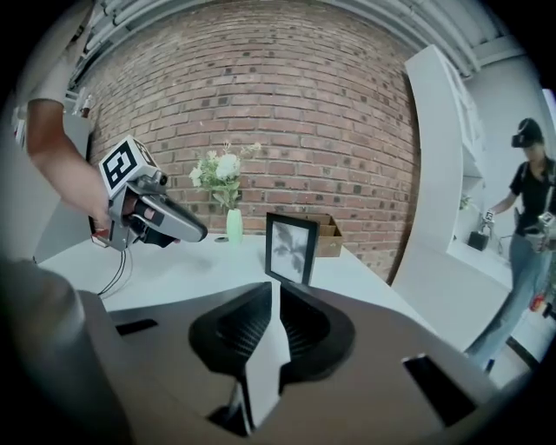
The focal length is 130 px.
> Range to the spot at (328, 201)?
0.558 m
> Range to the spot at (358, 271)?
0.320 m
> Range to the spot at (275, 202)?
0.544 m
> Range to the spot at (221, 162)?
0.363 m
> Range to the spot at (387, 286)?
0.250 m
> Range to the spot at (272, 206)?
0.547 m
